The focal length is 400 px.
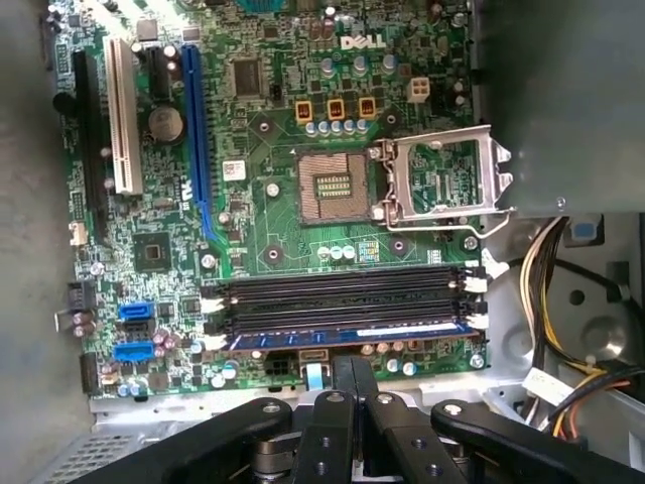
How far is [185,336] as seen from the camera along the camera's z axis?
0.781ft

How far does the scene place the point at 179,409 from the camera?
0.248 metres

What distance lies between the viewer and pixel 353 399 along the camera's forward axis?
0.116 metres

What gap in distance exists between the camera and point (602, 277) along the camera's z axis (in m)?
0.247

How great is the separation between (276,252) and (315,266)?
0.081ft

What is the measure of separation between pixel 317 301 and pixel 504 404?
0.399 ft

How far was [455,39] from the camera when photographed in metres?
0.232

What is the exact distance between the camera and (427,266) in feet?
0.767

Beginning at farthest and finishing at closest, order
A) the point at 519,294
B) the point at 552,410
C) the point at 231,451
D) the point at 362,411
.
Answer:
the point at 519,294 → the point at 552,410 → the point at 362,411 → the point at 231,451

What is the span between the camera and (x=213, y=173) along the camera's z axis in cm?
23.4

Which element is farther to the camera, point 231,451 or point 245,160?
point 245,160

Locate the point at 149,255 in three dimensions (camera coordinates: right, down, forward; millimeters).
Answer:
(-103, 5, 235)

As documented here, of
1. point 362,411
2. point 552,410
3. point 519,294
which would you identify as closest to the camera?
point 362,411

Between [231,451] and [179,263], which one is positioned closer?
[231,451]

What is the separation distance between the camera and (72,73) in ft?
0.752

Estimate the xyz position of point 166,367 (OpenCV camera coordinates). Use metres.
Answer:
(-0.094, 0.073, 0.239)

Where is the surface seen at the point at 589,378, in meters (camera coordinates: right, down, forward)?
(0.141, 0.070, 0.209)

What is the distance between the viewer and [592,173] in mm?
151

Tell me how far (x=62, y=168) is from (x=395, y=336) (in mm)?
214

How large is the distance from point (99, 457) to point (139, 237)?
0.121 meters

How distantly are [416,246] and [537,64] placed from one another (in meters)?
0.110

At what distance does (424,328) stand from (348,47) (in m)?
0.166
